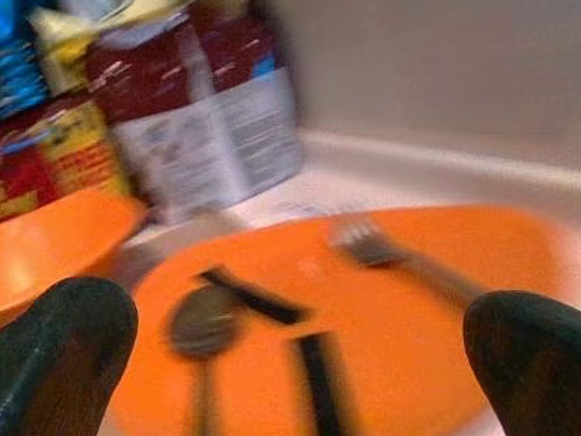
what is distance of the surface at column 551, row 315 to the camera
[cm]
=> roughly 8.0 cm
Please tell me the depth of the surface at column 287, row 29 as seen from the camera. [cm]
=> roughly 49.4 cm
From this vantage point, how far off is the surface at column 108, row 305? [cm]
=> roughly 8.8 cm
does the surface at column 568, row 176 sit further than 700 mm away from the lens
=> no
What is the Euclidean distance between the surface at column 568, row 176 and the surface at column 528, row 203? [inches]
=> roughly 1.0 in
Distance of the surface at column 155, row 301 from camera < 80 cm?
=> yes
